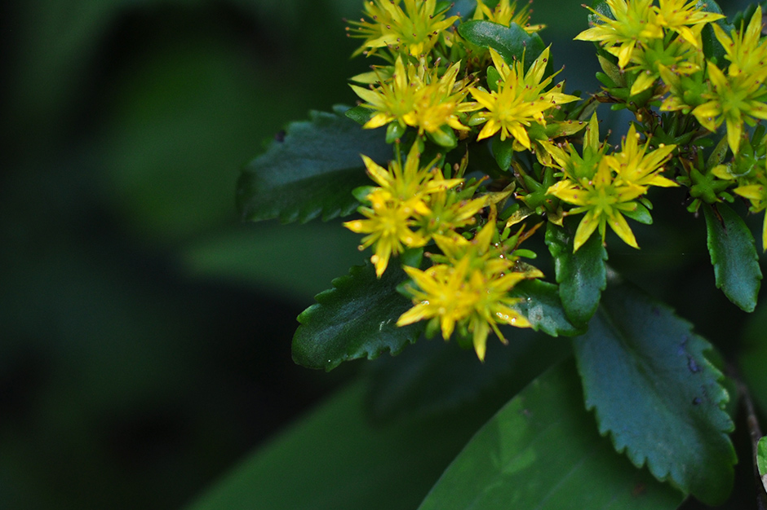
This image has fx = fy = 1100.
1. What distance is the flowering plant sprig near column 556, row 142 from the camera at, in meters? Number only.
0.159
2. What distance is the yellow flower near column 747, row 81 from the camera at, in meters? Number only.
0.146
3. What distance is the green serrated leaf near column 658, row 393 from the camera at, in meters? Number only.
0.155
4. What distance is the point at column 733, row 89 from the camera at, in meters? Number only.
0.147
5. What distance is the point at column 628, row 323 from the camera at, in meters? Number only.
0.161
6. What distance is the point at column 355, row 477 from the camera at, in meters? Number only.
0.198
